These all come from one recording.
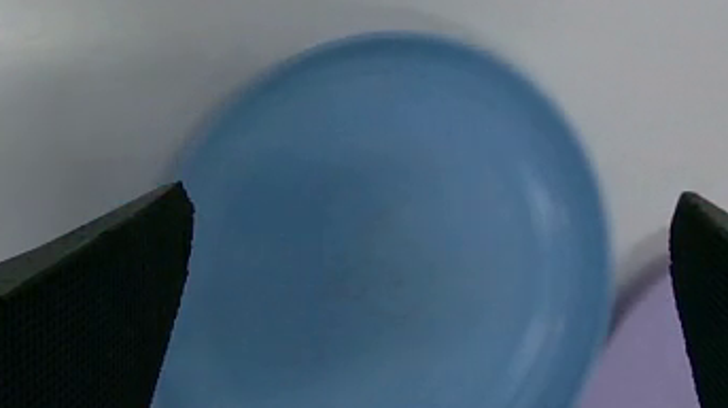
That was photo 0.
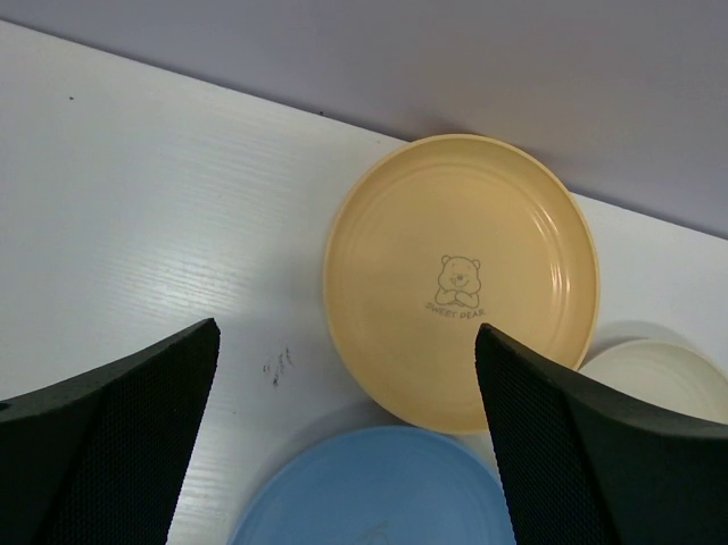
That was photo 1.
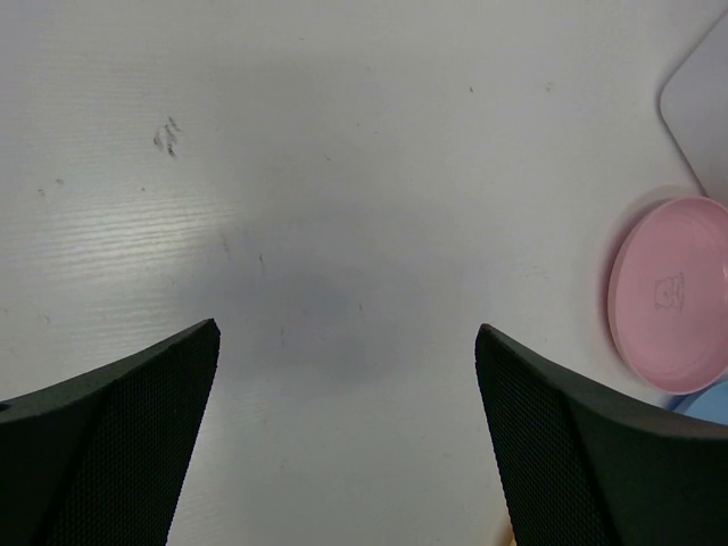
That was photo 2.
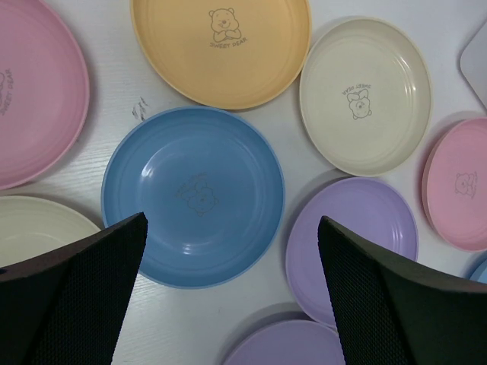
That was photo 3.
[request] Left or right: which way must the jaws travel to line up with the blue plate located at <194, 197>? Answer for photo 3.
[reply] Left.
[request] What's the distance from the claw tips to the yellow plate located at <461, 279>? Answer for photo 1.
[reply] 0.183 metres.
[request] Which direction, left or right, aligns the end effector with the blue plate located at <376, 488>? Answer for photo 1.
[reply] Right.
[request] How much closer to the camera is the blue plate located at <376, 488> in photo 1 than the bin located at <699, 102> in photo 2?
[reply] 0.107 metres.
